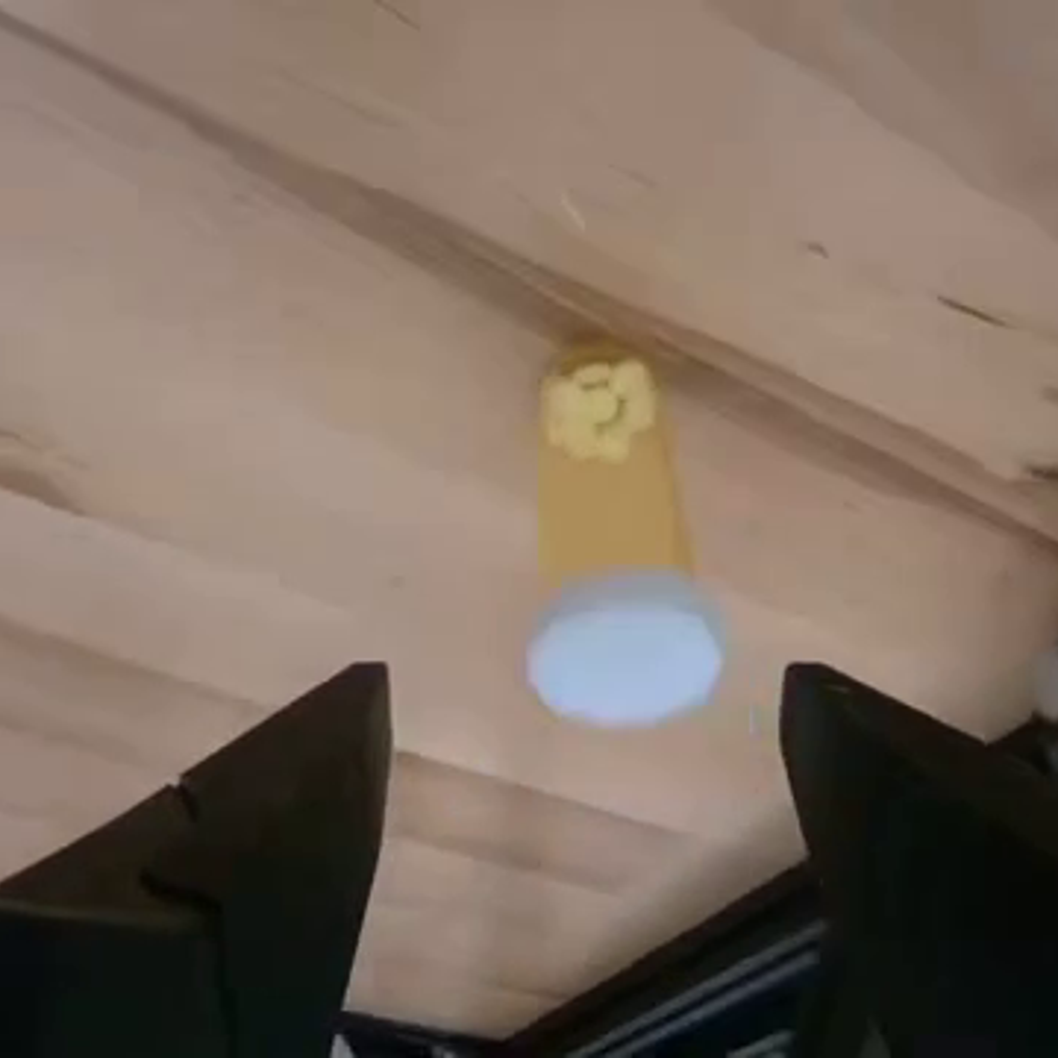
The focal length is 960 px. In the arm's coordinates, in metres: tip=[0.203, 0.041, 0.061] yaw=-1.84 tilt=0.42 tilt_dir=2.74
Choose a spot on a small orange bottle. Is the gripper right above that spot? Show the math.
Small orange bottle: at (609, 559)
Spot straight below the gripper: (594, 586)
Offset right in the image ≈ 0.003 m
Offset up in the image ≈ -0.002 m
Image right, in the arm's axes = (cos(yaw), sin(yaw)) = (cos(-1.84), sin(-1.84)) = (-0.266, -0.964)
Image up, in the arm's axes = (-sin(yaw), cos(yaw)) = (0.964, -0.266)
Move = offset right * image right + offset up * image up = 0.003 * (-0.266, -0.964) + (-0.002) * (0.964, -0.266) = (-0.003, -0.002) m
Goal = tip + move = (0.203, 0.041) + (-0.003, -0.002) = (0.200, 0.039) m
Distance to move = sqrt((-0.003)^2 + (-0.002)^2) = 0.004 m
Lined up (within 0.02 m)? 0.004 < 0.02, so yes
